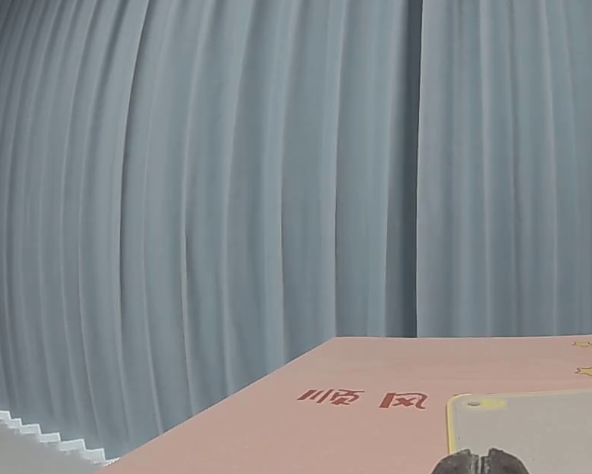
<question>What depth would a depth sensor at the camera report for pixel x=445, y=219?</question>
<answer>44.3 inches</answer>
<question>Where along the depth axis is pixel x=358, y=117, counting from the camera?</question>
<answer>49.7 inches</answer>
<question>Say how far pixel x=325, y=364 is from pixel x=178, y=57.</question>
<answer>59.7 inches</answer>
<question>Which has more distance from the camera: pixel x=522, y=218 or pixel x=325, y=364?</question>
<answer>pixel x=522, y=218</answer>
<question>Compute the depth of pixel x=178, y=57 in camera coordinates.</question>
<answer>64.7 inches</answer>
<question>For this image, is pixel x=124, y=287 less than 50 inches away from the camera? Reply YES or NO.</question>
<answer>NO</answer>
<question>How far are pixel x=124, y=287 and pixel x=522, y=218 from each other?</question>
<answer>61.7 inches</answer>
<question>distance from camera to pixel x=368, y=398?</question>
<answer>15.8 inches</answer>
